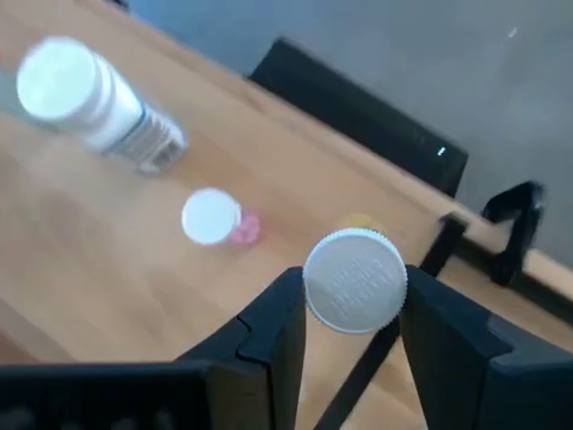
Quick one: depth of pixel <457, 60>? Approximately 1205 mm.
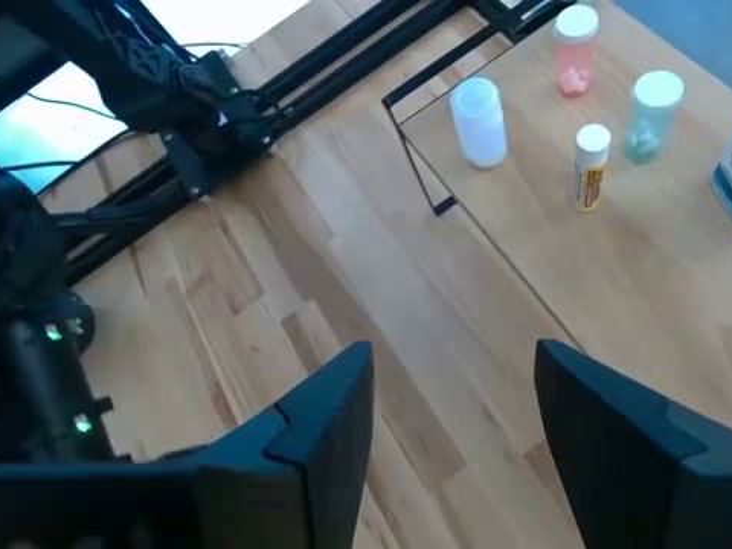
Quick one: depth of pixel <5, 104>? Approximately 826 mm.
